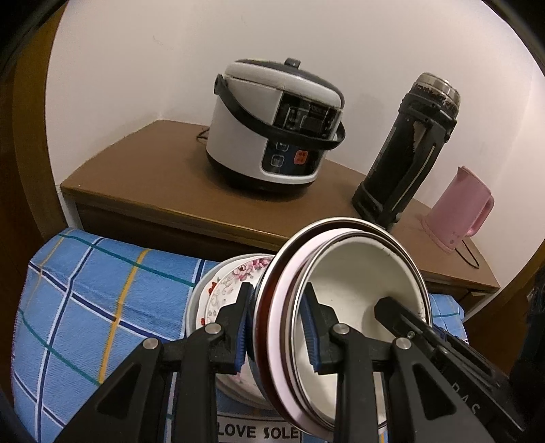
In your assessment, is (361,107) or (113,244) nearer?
(113,244)

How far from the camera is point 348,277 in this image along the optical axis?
0.429 feet

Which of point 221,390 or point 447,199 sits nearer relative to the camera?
point 221,390

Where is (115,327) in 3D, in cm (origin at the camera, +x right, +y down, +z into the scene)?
(-16.8, 9.8, 15.7)

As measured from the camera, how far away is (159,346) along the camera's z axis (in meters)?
0.063

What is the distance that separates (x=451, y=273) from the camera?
0.377 meters

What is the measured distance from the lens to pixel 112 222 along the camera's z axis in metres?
0.256

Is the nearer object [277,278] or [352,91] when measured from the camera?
[277,278]

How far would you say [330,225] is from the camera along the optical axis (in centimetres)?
11.3

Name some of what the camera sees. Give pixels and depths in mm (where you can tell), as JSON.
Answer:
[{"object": "blue cloth", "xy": [85, 290]}, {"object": "tilted nested bowls", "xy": [360, 272], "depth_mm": 128}]

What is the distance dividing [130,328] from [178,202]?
0.570ft

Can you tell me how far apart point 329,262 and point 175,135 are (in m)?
0.487

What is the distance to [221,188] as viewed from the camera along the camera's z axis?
317mm

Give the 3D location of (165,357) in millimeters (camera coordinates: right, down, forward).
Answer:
(-42, 47, 62)

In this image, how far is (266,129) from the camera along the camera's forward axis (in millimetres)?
242

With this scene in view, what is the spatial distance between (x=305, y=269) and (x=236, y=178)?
0.246 m

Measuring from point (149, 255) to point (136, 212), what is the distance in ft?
0.218

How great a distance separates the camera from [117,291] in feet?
0.605
